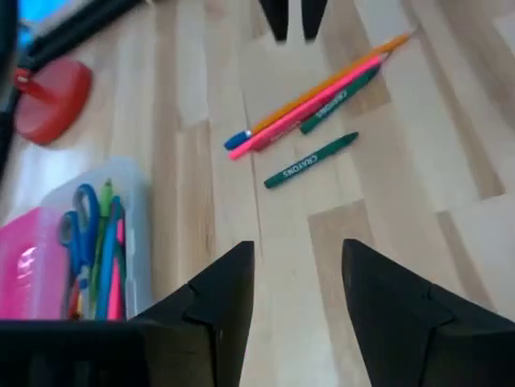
gripper approach distance the green crayon at (359, 82) (m): 0.220
TCP delta to the short green pencil at (346, 140) (m; positive means left and up and forward): -0.053, +0.002, +0.187
vertical error from the tool axis to the green crayon at (359, 82), wrist view (m; use signs: + is up): +0.046
axial distance tip to the long pink pencil at (285, 124) (m): 0.227
gripper-frame up/down to the long pink pencil at (285, 124) (m; positive means up): +0.009
side offset from the fingertips to the green crayon at (359, 82) (m; positive means left): -0.069
